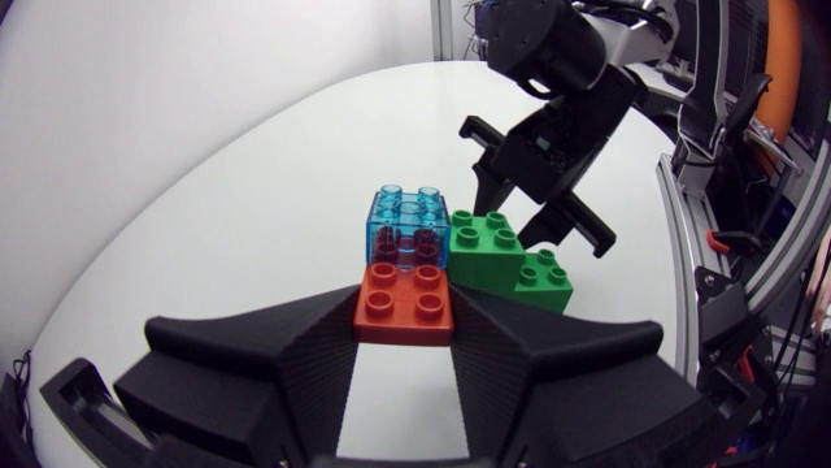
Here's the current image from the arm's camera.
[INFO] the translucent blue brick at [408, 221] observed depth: 11.1cm.
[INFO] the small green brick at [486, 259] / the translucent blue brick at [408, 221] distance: 3.4cm.
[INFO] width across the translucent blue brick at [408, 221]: 3.1cm.
